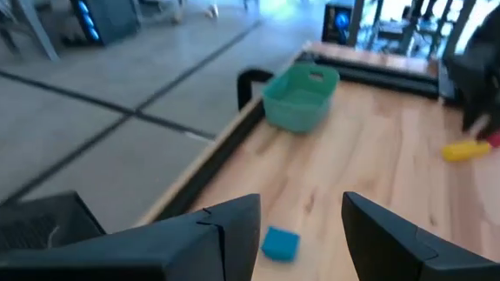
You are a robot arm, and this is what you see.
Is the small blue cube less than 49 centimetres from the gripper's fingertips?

Yes.

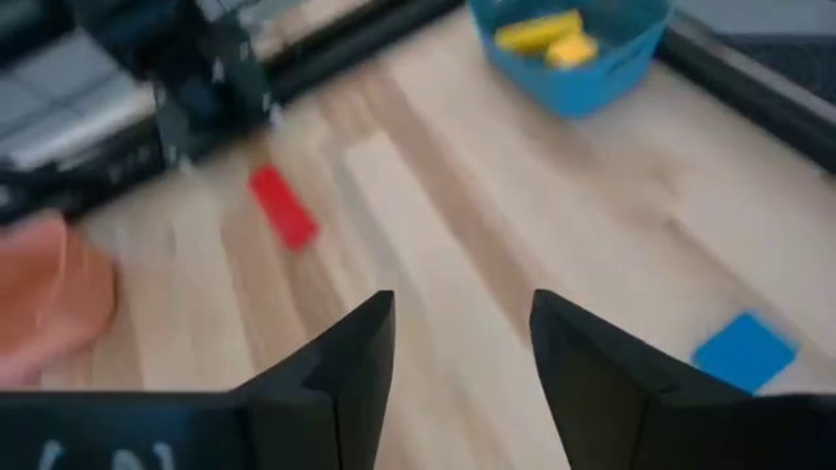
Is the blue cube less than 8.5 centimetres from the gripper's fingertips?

No.

